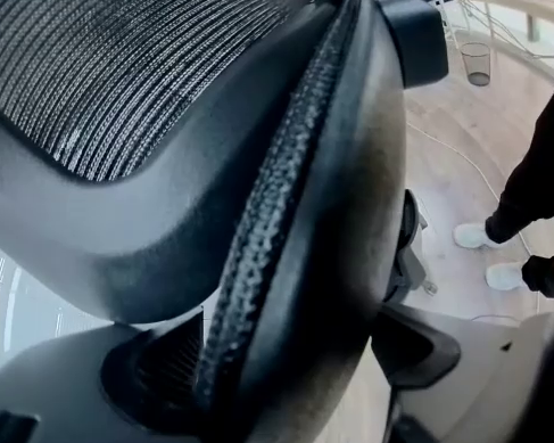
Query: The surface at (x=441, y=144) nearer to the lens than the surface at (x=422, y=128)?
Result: yes
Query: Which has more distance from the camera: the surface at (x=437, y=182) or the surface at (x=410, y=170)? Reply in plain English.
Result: Ranking the surface at (x=410, y=170) and the surface at (x=437, y=182) by depth, the farther comes out as the surface at (x=410, y=170).
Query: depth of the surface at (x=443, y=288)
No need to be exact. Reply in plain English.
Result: In this image, the depth of the surface at (x=443, y=288) is roughly 56 cm.
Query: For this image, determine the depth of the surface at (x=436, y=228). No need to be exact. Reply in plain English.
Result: The estimated depth of the surface at (x=436, y=228) from the camera is 66 cm.
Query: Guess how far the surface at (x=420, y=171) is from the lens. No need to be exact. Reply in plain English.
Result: From the viewpoint of this photo, the surface at (x=420, y=171) is 79 cm away.
